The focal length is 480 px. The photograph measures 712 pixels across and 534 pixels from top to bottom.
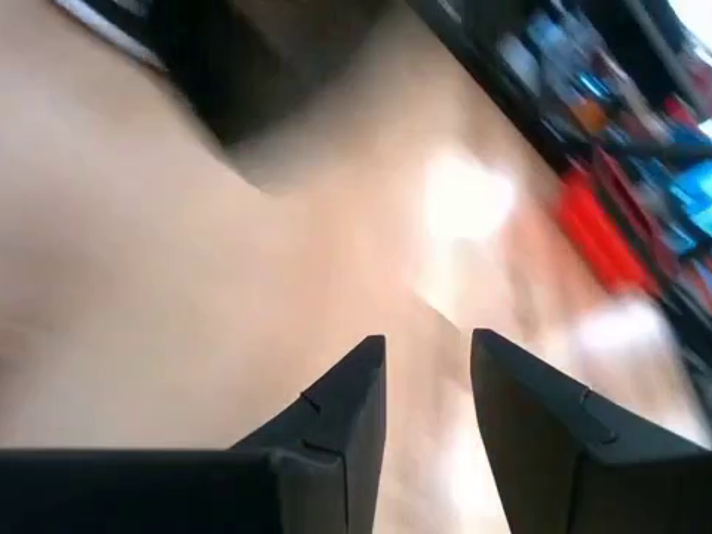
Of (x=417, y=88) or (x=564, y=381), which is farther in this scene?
(x=417, y=88)

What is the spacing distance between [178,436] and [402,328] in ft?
0.320

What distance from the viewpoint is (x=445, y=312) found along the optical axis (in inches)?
8.42

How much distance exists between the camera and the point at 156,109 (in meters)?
0.150

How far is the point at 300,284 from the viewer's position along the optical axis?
0.158 meters

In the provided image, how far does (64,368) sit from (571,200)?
1.376ft

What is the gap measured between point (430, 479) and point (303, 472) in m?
0.133

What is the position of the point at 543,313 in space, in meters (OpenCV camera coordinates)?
(0.118, 0.029, 0.294)

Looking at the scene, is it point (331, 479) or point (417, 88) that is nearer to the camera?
point (331, 479)

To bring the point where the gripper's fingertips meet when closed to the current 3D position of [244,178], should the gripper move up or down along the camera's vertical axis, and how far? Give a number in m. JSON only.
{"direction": "up", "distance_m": 0.049}

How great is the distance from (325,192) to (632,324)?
376mm

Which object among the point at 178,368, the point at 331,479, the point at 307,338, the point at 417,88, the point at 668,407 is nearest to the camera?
the point at 331,479

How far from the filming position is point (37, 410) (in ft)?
0.305

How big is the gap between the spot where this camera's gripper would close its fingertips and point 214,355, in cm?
5.5

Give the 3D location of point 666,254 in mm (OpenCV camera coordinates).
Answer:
(295, -12, 438)

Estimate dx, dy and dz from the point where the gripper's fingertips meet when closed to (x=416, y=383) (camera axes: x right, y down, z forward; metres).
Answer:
(0.006, 0.023, 0.069)

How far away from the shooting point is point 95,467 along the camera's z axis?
35 mm

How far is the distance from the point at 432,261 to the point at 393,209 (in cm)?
3.1

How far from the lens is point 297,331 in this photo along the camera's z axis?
14.8 centimetres

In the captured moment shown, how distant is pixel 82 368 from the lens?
102 millimetres

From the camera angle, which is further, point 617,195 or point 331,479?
point 617,195

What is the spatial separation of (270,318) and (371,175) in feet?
0.336

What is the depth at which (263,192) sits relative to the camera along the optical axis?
0.547 ft

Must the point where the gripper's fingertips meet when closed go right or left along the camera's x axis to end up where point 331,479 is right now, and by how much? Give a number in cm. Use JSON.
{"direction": "left", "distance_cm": 1.9}

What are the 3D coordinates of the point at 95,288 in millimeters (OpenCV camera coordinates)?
(-59, 5, 112)

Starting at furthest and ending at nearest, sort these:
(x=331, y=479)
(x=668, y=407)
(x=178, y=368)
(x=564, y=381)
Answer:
(x=668, y=407) > (x=178, y=368) > (x=564, y=381) > (x=331, y=479)

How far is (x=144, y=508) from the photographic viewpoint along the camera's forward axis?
35 millimetres
